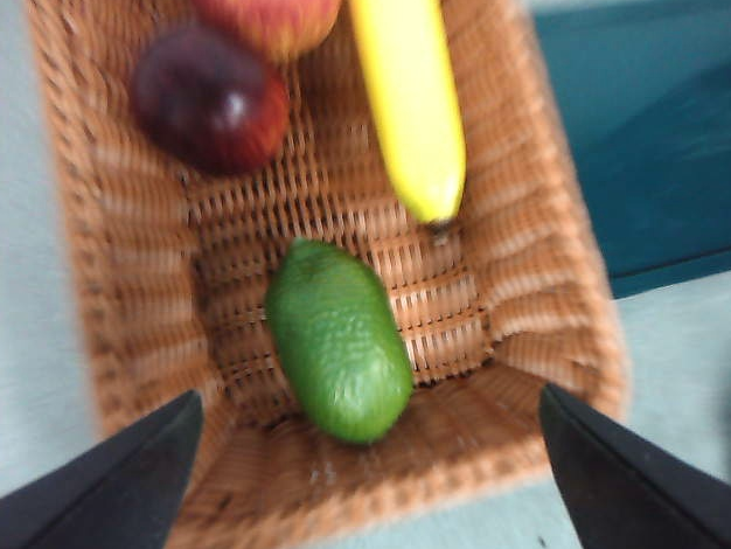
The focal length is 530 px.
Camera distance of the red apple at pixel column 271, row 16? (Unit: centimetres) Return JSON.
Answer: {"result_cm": 21.7}
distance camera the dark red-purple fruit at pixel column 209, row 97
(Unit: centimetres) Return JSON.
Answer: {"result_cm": 20.5}
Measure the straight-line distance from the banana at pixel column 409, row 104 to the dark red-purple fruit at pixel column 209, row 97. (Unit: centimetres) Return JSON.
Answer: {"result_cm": 8.5}
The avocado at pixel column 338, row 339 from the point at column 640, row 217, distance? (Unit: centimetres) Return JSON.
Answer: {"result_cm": 19.2}
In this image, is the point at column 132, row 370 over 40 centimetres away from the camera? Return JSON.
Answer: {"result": false}
